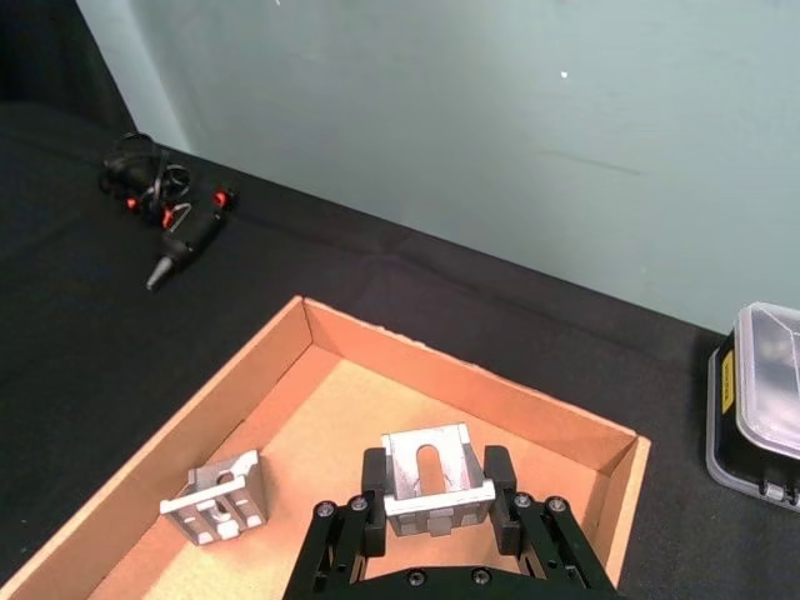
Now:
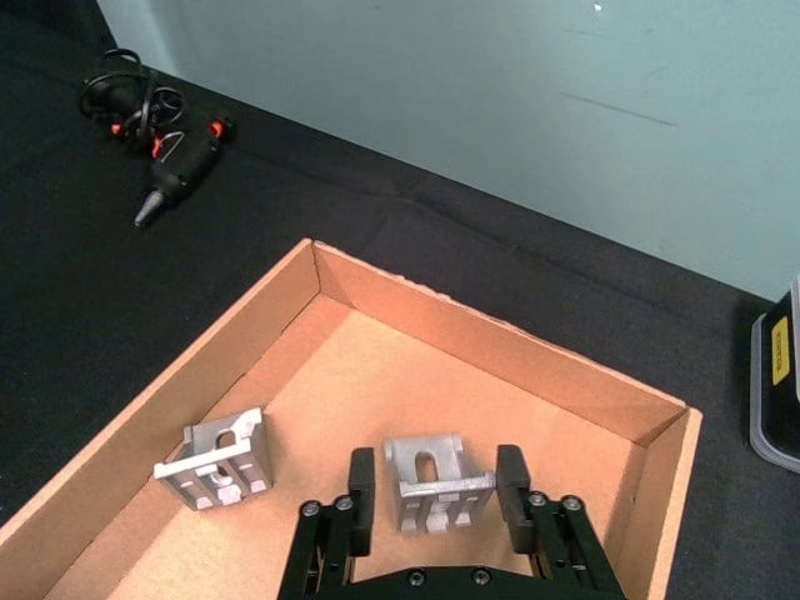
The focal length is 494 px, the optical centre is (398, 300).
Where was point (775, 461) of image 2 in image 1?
[729, 485]
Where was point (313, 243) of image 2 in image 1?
[303, 299]
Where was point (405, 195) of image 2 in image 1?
[390, 252]
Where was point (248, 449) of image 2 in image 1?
[243, 484]
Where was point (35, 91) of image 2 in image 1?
[60, 172]
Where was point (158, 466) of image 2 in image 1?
[164, 503]
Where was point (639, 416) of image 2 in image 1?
[598, 447]
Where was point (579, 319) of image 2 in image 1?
[549, 360]
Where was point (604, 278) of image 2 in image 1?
[572, 321]
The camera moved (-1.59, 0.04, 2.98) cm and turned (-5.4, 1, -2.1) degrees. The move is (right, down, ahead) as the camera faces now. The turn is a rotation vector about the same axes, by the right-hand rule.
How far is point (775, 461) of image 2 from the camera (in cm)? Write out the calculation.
Match in image 1: (729, 485)
Lens distortion: small
Corrected for the turn = (729, 485) rotated by (5.4, -1, 2.1) degrees = (701, 443)
Shift in x = 701 − 775 = -74 px
Pixels from centre = 701 − 398 = 303 px
Depth = (focal length × move right − pixels from centre × move ahead) ÷ shift = (494 × (-1.59) − 303 × 2.98) ÷ (-74) = (-785.46 − 902.94) ÷ (-74) = -1688.4 ÷ (-74) = 22.8 cm
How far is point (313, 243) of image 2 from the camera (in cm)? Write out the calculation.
Match in image 1: (303, 299)
Lens distortion: small
Corrected for the turn = (303, 299) rotated by (5.4, -1, 2.1) degrees = (294, 249)
Shift in x = 294 − 313 = -19 px
Pixels from centre = 294 − 398 = -104 px
Depth = (focal length × move right − pixels from centre × move ahead) ÷ shift = (494 × (-1.59) − (-104) × 2.98) ÷ (-19) = (-785.46 − (-309.92)) ÷ (-19) = -475.54 ÷ (-19) = 25.0 cm
